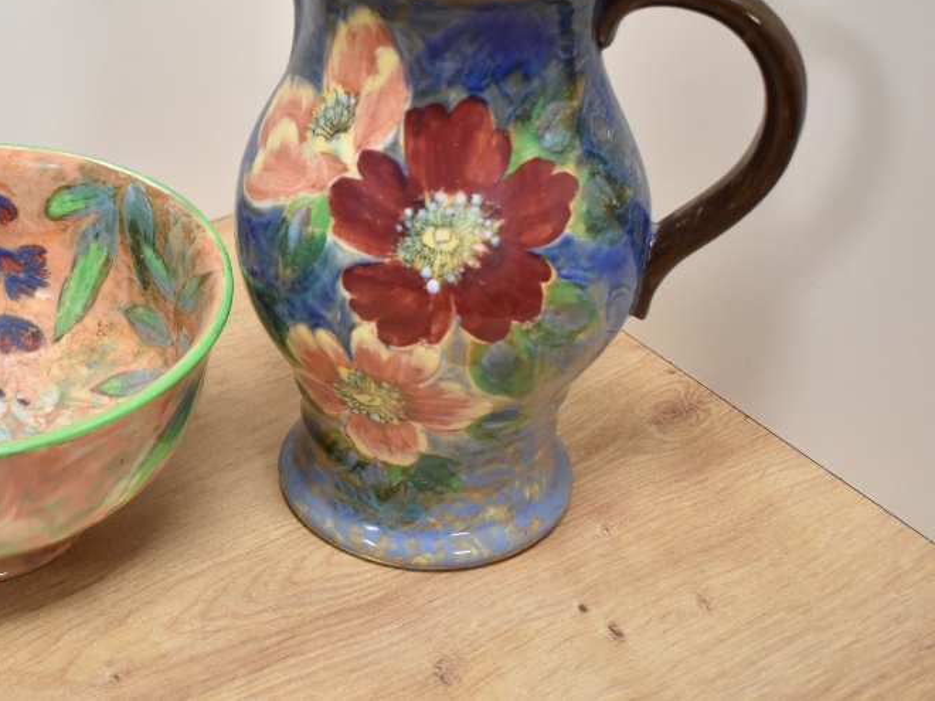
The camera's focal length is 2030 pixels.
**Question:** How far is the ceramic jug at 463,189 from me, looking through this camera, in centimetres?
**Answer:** Around 65.9 cm

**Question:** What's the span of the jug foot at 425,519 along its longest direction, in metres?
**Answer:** Around 0.099 m

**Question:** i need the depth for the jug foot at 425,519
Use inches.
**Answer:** Around 28.8 in

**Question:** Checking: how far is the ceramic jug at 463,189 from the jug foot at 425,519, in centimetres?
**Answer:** Around 13.8 cm

